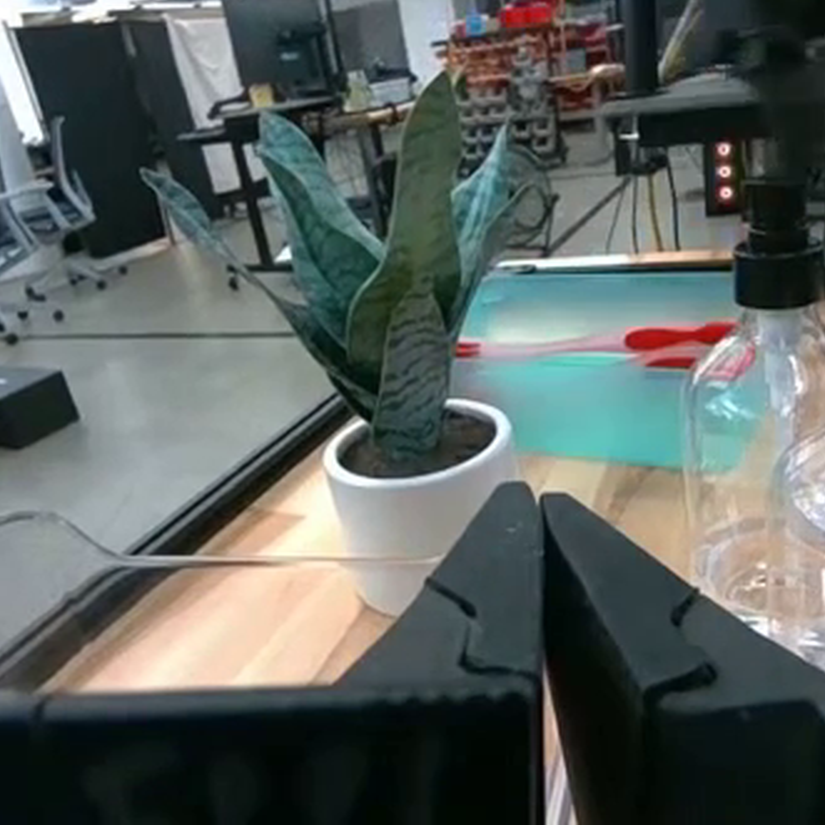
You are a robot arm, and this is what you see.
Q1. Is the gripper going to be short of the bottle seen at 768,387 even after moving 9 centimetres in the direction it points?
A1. Yes

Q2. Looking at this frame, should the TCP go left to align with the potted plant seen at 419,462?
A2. Yes

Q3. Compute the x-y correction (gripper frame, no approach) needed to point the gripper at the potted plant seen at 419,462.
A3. Left 1.5 inches, down 4.9 inches

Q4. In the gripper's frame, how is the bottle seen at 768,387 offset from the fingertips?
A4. Right 3.4 inches, down 1.4 inches, forward 6.0 inches

